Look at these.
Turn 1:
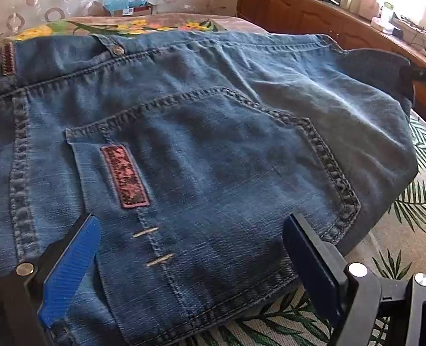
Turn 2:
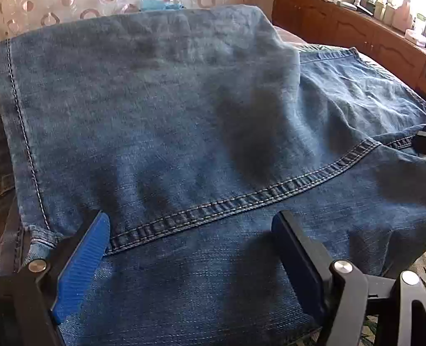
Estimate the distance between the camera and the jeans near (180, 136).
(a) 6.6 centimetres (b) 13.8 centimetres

b

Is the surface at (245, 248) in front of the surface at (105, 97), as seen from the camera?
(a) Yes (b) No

a

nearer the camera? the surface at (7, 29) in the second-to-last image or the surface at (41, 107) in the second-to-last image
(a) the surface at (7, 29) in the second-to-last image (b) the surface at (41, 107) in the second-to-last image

b

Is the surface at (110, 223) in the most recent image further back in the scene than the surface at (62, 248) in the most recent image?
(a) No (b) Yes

b

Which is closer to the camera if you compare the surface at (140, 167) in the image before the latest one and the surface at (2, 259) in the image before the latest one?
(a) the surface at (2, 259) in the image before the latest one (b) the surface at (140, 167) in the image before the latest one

a

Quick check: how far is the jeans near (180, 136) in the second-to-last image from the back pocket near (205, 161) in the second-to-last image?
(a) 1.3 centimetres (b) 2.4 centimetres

b

